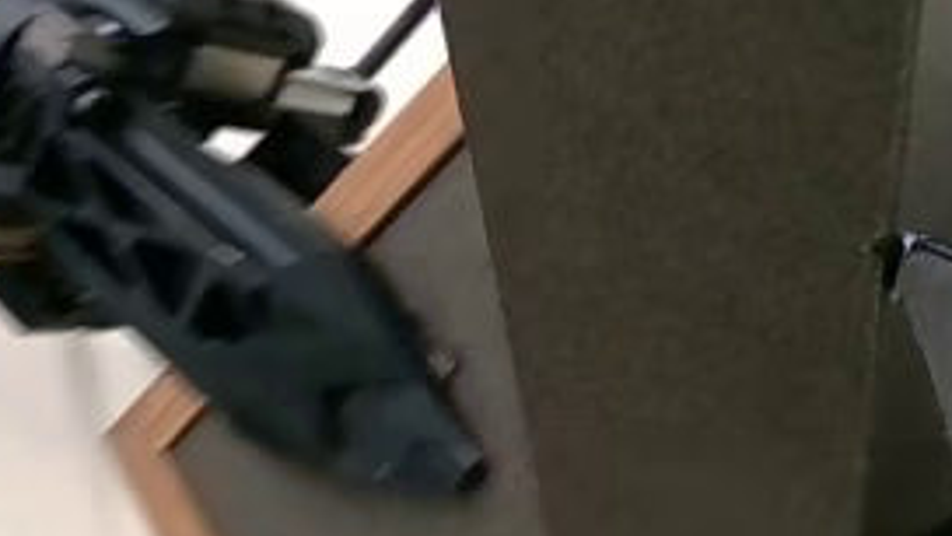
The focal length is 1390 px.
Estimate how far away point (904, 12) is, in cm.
10.2
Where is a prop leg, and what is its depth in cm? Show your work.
Position in the image: (701, 50)
Edge pixels: (453, 72), (912, 87)
Apparent size = sqrt((912 - 453)^2 + (87 - 72)^2) = 459 px
Physical size ≈ 3.7 cm
Distance = focal length * physical size / apparent size = 1390 * 3.7 / 459 = 11.2 cm
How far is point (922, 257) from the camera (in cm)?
9.8
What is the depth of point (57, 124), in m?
0.190
